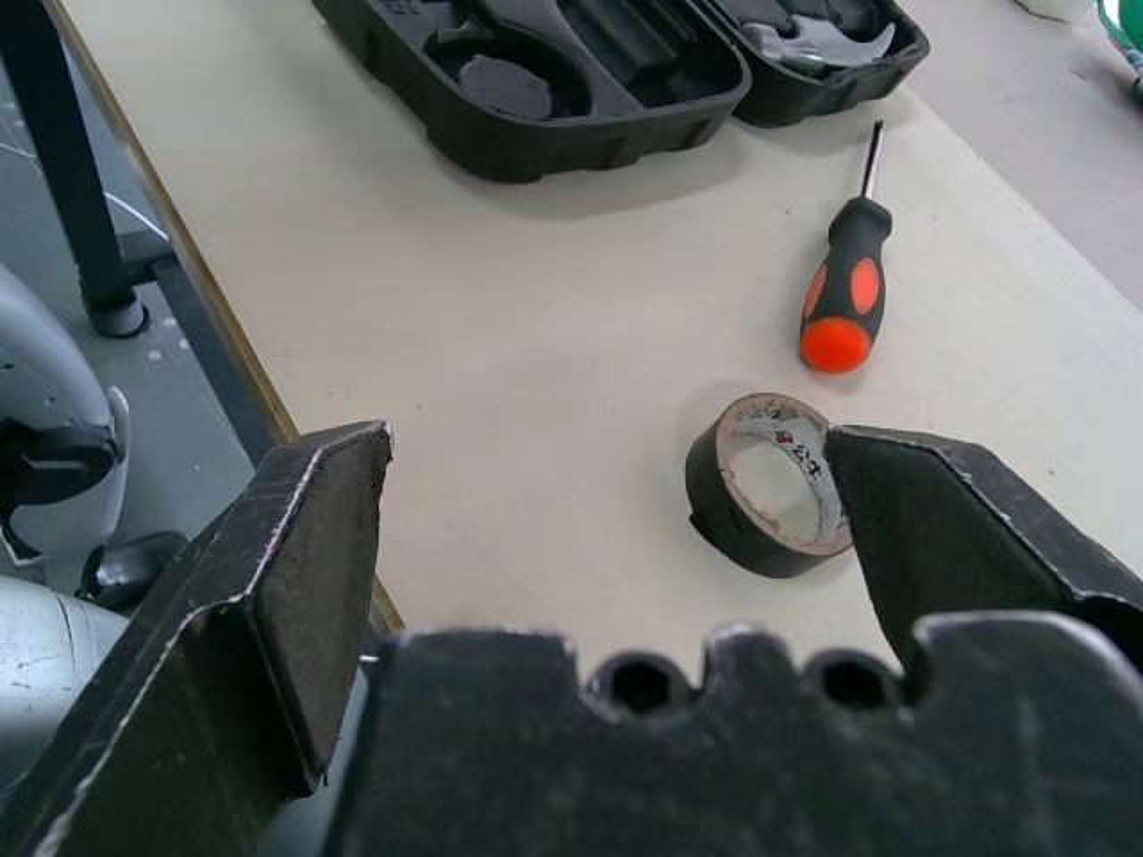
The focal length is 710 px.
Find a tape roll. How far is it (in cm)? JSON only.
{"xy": [740, 527], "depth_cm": 19.1}
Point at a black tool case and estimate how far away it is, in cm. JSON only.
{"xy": [529, 90], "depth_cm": 25.3}
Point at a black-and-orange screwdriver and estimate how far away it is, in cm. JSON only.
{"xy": [843, 313], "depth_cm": 24.7}
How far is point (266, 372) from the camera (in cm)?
18.3
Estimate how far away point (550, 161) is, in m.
0.251
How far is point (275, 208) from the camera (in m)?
0.211
